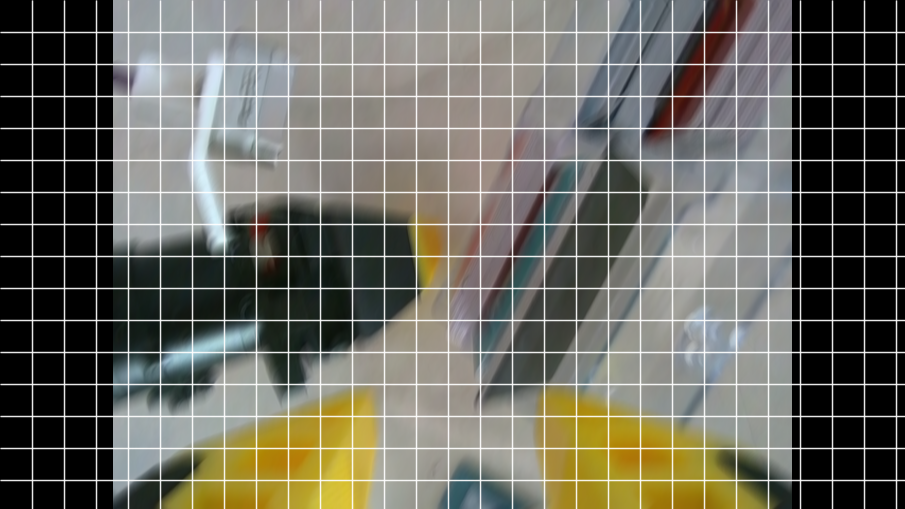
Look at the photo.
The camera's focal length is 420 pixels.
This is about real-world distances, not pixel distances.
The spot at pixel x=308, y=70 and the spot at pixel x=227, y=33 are 2.9 inches apart.
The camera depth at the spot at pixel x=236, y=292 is 6.3 inches.
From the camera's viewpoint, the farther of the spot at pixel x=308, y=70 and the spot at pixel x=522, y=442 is the spot at pixel x=308, y=70.
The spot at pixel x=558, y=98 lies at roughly 8.4 inches from the camera.
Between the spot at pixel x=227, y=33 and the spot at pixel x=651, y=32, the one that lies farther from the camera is the spot at pixel x=227, y=33.
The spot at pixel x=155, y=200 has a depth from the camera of 12.2 inches.
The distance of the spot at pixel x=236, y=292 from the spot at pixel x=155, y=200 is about 8.4 inches.
